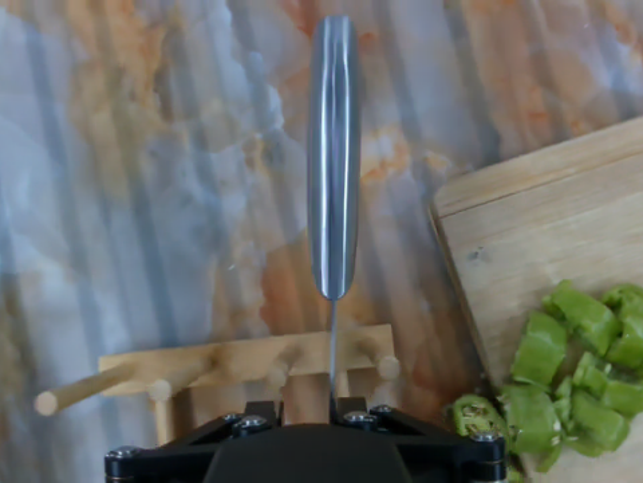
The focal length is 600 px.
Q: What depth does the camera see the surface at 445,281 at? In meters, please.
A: 0.339
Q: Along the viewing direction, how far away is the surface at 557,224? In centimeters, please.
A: 32.4
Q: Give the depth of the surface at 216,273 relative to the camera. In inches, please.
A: 13.4
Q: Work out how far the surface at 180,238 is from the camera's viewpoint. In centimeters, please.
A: 34.3
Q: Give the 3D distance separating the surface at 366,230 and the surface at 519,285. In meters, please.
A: 0.087
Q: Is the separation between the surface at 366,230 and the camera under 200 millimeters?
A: no
